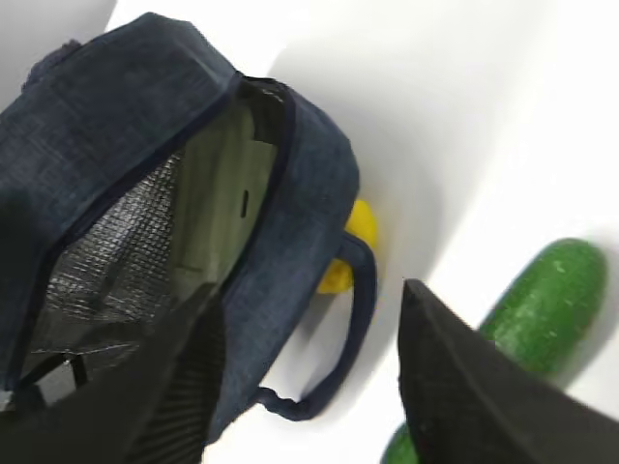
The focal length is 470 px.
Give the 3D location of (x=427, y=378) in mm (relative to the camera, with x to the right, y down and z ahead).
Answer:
(23, 32, 93)

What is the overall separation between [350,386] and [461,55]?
0.237m

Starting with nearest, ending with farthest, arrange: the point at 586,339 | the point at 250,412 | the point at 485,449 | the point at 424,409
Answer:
the point at 485,449, the point at 424,409, the point at 586,339, the point at 250,412

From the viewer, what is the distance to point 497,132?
0.276 m

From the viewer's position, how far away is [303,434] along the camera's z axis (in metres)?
0.371

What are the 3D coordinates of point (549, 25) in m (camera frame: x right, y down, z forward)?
(0.131, -0.104, 0.264)

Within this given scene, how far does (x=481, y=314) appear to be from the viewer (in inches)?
10.32

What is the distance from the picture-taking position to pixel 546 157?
254 mm

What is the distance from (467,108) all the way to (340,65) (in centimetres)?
16.9

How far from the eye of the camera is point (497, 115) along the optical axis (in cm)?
27.9

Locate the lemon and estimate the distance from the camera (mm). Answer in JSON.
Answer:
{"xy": [364, 221], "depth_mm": 334}

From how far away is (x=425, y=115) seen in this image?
328 millimetres

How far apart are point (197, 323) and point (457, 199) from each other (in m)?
0.226

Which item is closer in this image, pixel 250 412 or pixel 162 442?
pixel 162 442

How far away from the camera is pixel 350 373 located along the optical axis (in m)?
0.340

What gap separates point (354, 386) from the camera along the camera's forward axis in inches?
13.21

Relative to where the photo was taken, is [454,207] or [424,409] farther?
[454,207]

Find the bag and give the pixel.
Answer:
(125, 134)

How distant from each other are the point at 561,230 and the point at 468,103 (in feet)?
0.334
